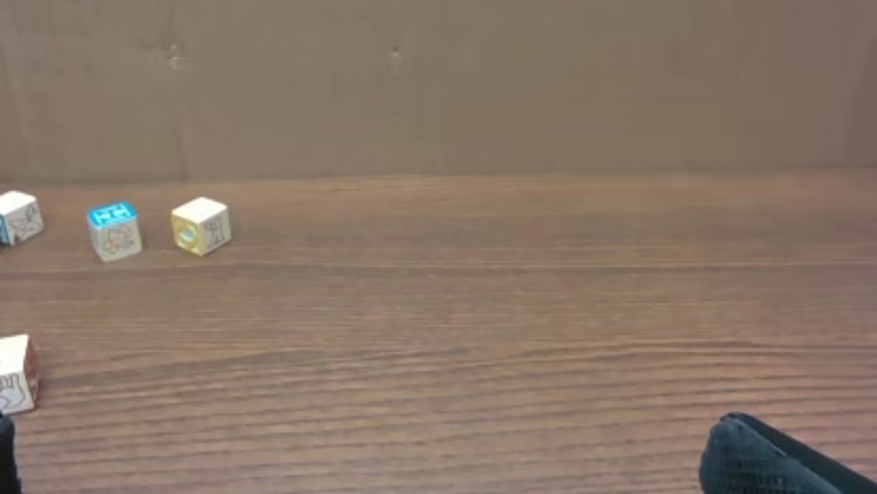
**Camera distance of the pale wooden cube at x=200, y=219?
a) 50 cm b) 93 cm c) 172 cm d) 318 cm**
a

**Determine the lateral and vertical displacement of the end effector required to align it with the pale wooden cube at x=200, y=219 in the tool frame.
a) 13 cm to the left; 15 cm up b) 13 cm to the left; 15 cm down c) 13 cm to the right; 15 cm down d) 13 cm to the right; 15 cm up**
b

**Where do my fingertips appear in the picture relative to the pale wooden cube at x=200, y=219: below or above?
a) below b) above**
a

